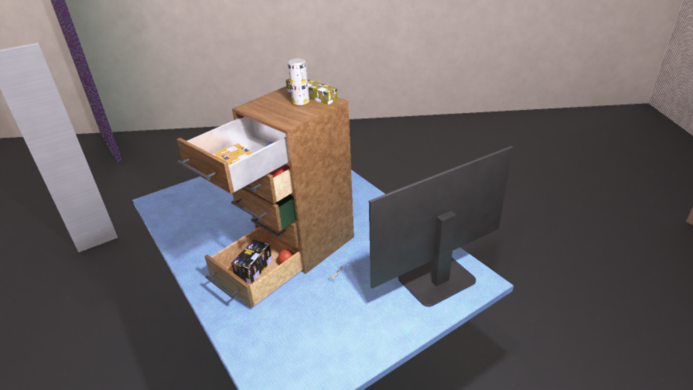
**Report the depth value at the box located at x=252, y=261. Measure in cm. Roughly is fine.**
That's 158 cm.

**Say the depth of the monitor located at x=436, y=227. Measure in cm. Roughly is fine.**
Estimated at 144 cm.

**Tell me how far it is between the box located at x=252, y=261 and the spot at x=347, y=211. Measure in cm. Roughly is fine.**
It comes to 38 cm.

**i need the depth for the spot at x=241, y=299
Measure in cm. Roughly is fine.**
Approximately 153 cm.

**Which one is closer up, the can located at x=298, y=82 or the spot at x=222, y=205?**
The can located at x=298, y=82 is nearer the lens.

